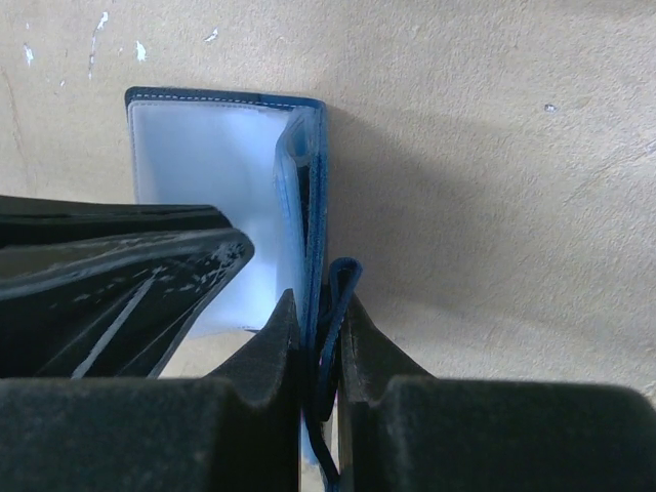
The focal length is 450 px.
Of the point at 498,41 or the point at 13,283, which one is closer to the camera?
the point at 13,283

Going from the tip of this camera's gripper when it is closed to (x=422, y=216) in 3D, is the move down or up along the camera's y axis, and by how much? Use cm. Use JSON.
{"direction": "up", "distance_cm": 2.8}

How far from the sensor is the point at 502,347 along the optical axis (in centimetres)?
15.7

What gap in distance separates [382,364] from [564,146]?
0.287 feet

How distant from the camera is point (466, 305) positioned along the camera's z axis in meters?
0.157

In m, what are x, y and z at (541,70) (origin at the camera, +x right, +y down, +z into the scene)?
(0.059, -0.048, 0.123)

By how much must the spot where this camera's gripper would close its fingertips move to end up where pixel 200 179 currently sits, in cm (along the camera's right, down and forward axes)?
(-5.0, -4.5, 3.3)

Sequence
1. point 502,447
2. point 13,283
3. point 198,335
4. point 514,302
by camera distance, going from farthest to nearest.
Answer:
point 198,335
point 514,302
point 13,283
point 502,447

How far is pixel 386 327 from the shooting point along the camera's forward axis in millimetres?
175

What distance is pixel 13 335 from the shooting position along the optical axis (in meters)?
0.105

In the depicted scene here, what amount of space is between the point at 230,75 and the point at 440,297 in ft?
0.368

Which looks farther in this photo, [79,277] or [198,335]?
[198,335]

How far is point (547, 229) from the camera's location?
0.448 ft

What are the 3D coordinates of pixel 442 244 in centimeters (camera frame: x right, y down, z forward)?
(3.9, 0.0, 15.3)

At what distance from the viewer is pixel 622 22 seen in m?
0.112

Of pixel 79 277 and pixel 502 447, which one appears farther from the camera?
pixel 79 277

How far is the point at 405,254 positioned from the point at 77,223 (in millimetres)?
106

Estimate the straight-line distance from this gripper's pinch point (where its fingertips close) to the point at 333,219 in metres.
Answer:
0.033

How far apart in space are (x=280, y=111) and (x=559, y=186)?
3.76 inches

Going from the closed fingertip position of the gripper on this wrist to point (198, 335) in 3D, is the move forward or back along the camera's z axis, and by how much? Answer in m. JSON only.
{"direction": "forward", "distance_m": 0.072}

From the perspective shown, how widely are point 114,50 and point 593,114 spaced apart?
0.179 metres

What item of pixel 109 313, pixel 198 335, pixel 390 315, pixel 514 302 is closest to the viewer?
pixel 109 313

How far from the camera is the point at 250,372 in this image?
8.0 cm

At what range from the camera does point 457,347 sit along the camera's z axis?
0.165 m

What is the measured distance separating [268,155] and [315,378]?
9.6cm

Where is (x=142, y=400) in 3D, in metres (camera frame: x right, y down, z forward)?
(-0.014, 0.012, 0.033)

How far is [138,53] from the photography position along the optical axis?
0.179 m
